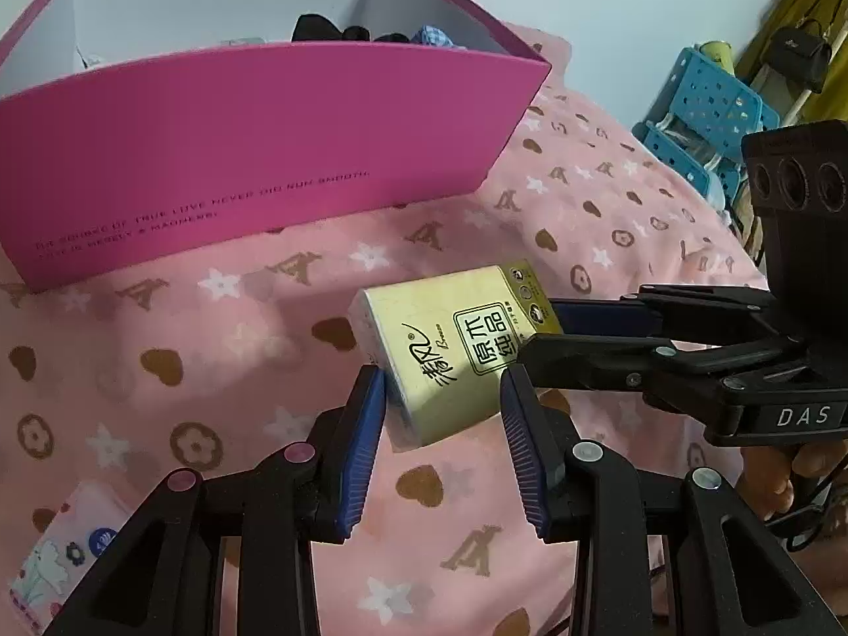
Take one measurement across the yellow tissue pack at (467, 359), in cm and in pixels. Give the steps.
Actual span ≈ 5.0 cm
Edge pixels: (439, 275), (487, 419)
Span in the image = √((487 − 439)² + (419 − 275)²) = 152 px
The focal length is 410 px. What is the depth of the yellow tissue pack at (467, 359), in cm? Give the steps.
Distance = focal length × actual span ÷ span in the image = 410 × 5.0 ÷ 152 = 13.5 cm
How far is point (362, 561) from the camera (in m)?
0.118
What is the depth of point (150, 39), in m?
0.237
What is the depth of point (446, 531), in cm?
13.5
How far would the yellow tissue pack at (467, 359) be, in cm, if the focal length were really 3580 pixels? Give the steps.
Distance = focal length × actual span ÷ span in the image = 3580 × 5.0 ÷ 152 = 117.8 cm
